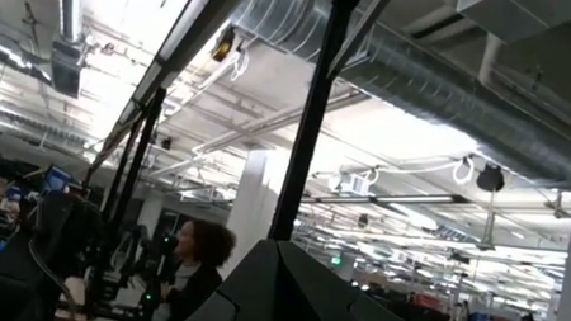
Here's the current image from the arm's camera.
Camera distance of point column 541, row 267 in meters?

I'd say 4.93 m.

Find how much deeper point column 222, row 126 is than point column 324, row 9 in this image. Use meters.

Point column 222, row 126 is farther by 2.78 m.

depth of point column 314, row 45
Use meters.

Depth: 2.89 m.

which one closer to camera, point column 468, row 10 or point column 244, row 211?

It looks like point column 468, row 10 is nearer.

Tell me how far into the scene point column 245, row 88 sits, measured from the camera. Use meters.

4.60 m or so.

Report the point-to-point distance between point column 468, row 10 and point column 245, row 88. Use meters.

About 2.75 m.

